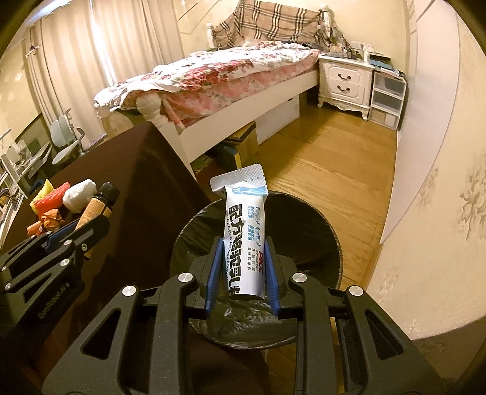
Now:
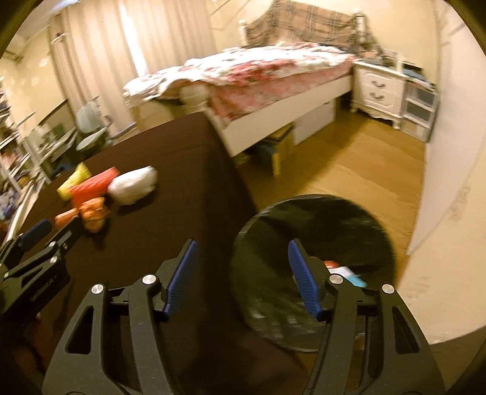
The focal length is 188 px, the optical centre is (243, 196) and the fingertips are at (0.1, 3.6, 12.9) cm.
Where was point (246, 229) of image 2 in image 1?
[184, 229]
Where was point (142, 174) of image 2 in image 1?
[83, 186]
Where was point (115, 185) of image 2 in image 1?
[66, 197]
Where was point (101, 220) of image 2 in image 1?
[56, 228]
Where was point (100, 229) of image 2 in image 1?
[56, 236]
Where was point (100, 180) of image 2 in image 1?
[57, 193]
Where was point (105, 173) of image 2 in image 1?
[61, 186]
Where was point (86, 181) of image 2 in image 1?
[47, 195]
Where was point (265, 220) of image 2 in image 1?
[201, 219]
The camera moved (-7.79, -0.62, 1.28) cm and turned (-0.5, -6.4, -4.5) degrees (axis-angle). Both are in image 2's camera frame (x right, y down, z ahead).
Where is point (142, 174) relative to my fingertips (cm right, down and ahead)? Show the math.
Same point in image 1: (83, 186)
Lens distortion: too large to triangulate
Depth by eye ≈ 19.8 cm
Right of the camera ≈ -12.1 cm
Down from the camera ≈ -2.6 cm
Offset = (right, down, depth) - fingertips = (-12.1, -2.6, 19.8) - (0.1, 3.6, 12.9) = (-12.2, -6.2, 6.9) cm
Is that point where the fingertips would close? no
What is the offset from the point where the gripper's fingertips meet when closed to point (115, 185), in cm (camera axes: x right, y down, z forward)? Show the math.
Same point in image 1: (66, 197)
Lens distortion: too large to triangulate
Depth by eye ≈ 19.5 cm
Right of the camera ≈ -16.1 cm
Down from the camera ≈ -1.4 cm
Offset = (right, down, depth) - fingertips = (-16.1, -1.4, 19.5) - (0.1, 3.6, 12.9) = (-16.2, -5.0, 6.6) cm
Is that point where the fingertips would close? no
